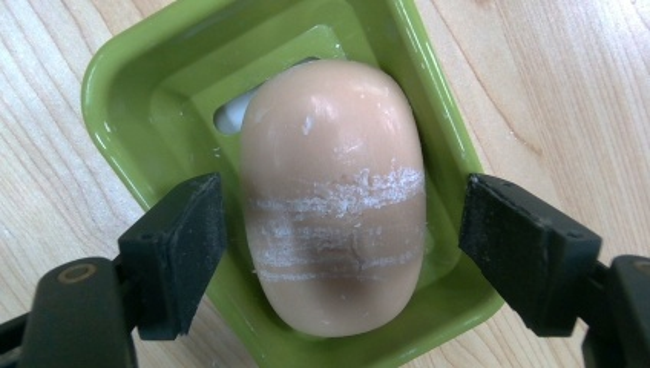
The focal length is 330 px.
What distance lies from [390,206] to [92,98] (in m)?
0.079

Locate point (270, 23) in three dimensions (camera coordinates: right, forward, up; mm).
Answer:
(-18, 109, 52)

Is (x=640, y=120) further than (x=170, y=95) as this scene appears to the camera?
Yes

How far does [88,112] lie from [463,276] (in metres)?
0.131

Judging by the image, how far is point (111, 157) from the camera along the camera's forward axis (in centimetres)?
8.5

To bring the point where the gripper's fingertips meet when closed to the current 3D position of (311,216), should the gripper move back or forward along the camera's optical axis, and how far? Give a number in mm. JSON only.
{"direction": "back", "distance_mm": 28}

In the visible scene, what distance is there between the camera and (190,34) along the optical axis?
0.091 m

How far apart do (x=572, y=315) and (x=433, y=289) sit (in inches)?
2.55

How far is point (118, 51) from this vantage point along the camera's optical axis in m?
0.083

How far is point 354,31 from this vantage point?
113mm

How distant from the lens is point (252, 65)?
4.48 inches

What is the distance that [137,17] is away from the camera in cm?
11.4

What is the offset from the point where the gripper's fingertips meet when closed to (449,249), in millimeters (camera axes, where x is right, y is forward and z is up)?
(40, 18, -19)

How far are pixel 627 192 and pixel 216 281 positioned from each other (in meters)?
0.179

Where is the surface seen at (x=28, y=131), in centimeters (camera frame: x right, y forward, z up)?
(-10.6, 11.9, 1.9)

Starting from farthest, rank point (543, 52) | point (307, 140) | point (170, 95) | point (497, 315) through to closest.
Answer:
1. point (497, 315)
2. point (543, 52)
3. point (170, 95)
4. point (307, 140)

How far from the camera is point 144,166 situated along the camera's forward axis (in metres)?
0.084

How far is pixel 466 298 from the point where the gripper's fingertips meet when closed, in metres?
0.056

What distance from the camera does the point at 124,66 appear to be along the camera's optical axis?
0.085 meters

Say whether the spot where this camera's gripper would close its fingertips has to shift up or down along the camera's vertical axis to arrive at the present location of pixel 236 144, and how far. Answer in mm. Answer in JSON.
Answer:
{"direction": "up", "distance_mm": 20}

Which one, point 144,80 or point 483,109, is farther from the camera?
point 483,109

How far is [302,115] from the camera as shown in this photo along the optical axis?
0.080 meters

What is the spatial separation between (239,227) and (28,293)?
3.92 inches

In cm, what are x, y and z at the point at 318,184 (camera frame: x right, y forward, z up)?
(-0.2, 8.2, 0.0)

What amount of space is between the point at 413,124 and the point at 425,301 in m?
0.074

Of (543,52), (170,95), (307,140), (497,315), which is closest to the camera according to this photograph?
(307,140)

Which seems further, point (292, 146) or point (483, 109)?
point (483, 109)
